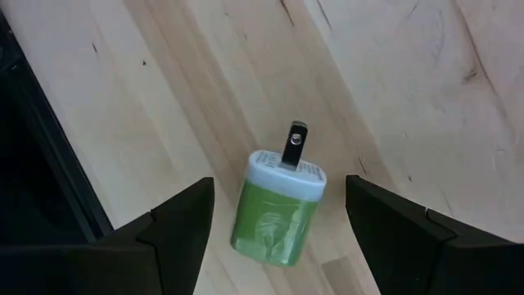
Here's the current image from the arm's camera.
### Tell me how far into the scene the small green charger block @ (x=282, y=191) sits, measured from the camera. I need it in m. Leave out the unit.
0.091

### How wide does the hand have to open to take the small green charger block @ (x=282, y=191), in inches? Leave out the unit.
1.1

